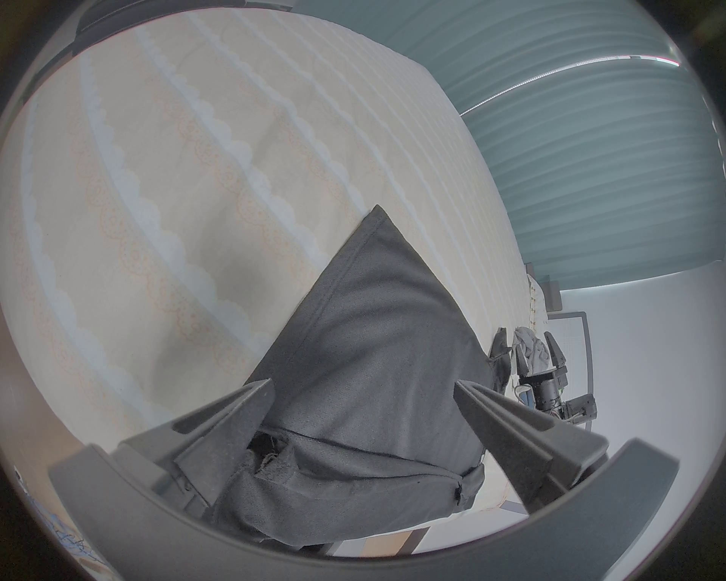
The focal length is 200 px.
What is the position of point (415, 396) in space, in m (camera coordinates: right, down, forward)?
(0.061, 0.120, 0.201)

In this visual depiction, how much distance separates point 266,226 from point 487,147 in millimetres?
1536

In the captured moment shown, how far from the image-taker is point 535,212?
110.0 cm

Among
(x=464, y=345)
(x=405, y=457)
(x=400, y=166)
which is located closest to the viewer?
(x=405, y=457)

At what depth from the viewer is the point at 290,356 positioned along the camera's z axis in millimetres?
127

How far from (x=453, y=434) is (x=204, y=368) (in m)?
0.338

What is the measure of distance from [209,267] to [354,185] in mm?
152

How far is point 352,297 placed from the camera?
6.49 inches

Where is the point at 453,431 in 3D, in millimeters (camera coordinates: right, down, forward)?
(144, 220, 250)

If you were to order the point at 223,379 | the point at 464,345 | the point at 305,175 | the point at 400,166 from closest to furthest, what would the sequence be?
the point at 223,379, the point at 305,175, the point at 400,166, the point at 464,345

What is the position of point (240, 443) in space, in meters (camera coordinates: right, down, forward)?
(-0.050, 0.063, 0.060)

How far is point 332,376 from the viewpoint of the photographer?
143 millimetres

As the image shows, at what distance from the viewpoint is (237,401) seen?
0.067 m

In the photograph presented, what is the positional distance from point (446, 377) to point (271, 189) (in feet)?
0.972

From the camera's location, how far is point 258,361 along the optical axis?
0.375 ft

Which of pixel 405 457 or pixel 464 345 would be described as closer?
pixel 405 457

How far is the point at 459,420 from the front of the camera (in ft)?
0.869

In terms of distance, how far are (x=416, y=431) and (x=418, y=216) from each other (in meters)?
0.275

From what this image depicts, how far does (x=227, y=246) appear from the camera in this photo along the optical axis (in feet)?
0.359

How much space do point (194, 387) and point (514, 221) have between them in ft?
6.048

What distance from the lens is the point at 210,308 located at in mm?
100

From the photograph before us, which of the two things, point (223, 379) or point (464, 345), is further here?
point (464, 345)

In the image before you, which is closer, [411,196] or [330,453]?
[330,453]
